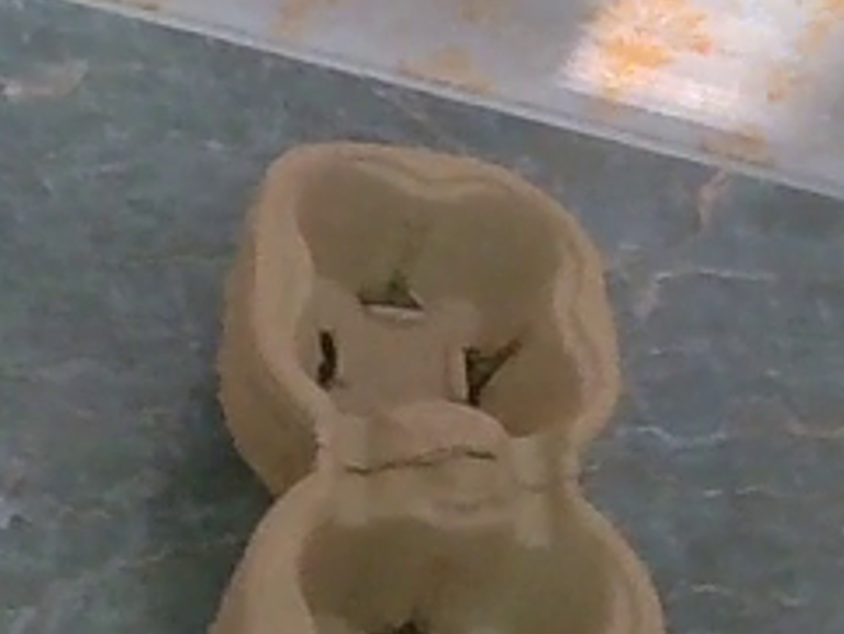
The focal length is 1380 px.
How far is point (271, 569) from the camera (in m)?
0.316
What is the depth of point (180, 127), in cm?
50.9
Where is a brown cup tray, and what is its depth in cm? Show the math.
Position in the image: (429, 579)
Opposite edges: (243, 558), (635, 558)
Span in pixels = 635 - 243 = 392 px
Actual span ≈ 10.0 cm
Distance from the camera = focal length · actual span / span in pixels = 1380 · 10.0 / 392 = 35.2 cm
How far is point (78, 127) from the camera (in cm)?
49.2
